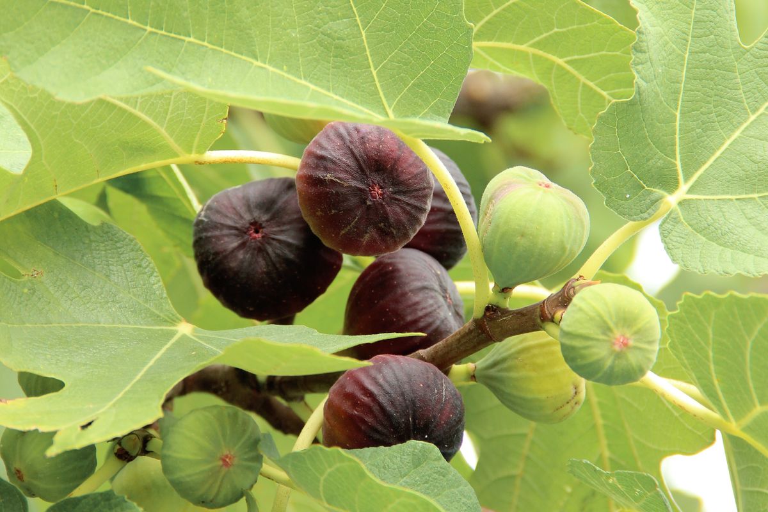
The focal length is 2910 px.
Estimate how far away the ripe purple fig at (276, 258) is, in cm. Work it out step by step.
Edge pixels: (224, 189), (301, 311)
True span ≈ 4.8 cm
Span in pixels = sqrt((301 - 224)^2 + (311 - 189)^2) = 144 px
Depth = focal length * true span / span in pixels = 2910 * 4.8 / 144 = 97.0 cm
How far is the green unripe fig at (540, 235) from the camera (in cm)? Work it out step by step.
Edge pixels: (515, 166), (515, 287)
True span ≈ 3.8 cm
Span in pixels = 287 - 166 = 121 px
Depth = focal length * true span / span in pixels = 2910 * 3.8 / 121 = 91.4 cm
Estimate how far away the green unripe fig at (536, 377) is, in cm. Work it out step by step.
Edge pixels: (499, 343), (567, 418)
True span ≈ 3.3 cm
Span in pixels = sqrt((567 - 499)^2 + (418 - 343)^2) = 101 px
Depth = focal length * true span / span in pixels = 2910 * 3.3 / 101 = 95.1 cm
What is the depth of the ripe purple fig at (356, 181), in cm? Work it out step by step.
Edge pixels: (296, 188), (433, 188)
True span ≈ 4.5 cm
Span in pixels = 433 - 296 = 137 px
Depth = focal length * true span / span in pixels = 2910 * 4.5 / 137 = 95.6 cm
